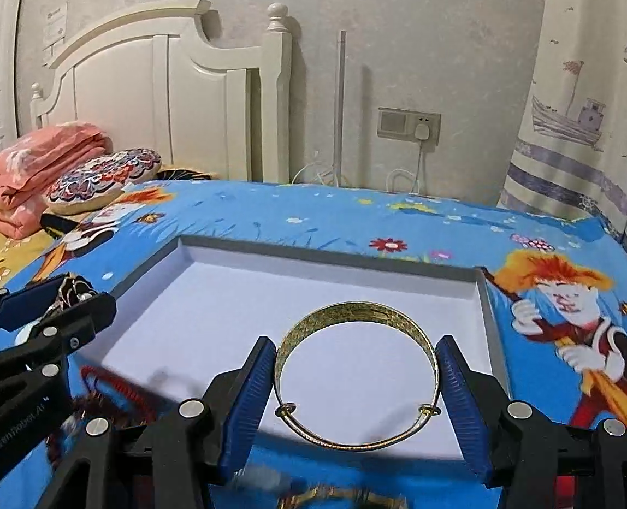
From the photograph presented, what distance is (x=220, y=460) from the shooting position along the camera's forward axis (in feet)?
0.207

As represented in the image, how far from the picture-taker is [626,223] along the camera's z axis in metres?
0.331

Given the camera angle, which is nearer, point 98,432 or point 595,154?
point 98,432

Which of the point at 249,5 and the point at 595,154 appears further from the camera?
the point at 249,5

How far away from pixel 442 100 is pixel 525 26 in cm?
34.6

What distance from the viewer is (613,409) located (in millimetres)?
148

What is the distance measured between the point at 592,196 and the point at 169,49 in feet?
4.177

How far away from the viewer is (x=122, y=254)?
0.365 m

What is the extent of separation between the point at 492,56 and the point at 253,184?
731 mm

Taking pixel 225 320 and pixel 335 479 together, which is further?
pixel 225 320

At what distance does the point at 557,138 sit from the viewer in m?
0.492

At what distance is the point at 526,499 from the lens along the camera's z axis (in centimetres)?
4.0

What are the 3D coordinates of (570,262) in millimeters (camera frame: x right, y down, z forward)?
(314, 9, 327)

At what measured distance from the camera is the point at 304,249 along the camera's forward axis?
29.6 centimetres

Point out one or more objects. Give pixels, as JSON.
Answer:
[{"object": "wide gold bangle", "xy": [358, 321]}]

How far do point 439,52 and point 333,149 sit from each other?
42.5cm

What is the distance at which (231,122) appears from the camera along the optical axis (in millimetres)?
981

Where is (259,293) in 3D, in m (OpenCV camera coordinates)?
(-0.047, 0.034, 0.290)
